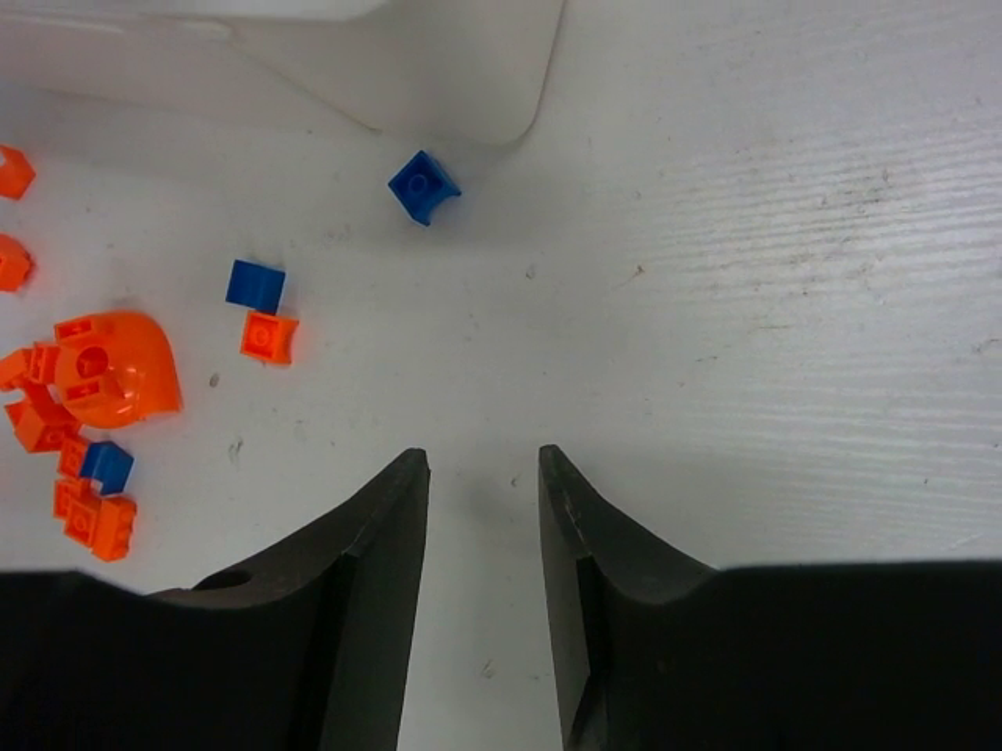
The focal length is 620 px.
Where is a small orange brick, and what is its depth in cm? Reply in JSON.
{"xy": [266, 343], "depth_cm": 21.3}
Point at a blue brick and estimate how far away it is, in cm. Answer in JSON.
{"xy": [110, 462], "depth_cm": 24.4}
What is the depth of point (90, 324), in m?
0.23
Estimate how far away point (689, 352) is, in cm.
17.3
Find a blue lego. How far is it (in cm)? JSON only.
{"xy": [423, 183], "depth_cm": 19.3}
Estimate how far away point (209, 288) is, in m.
0.23
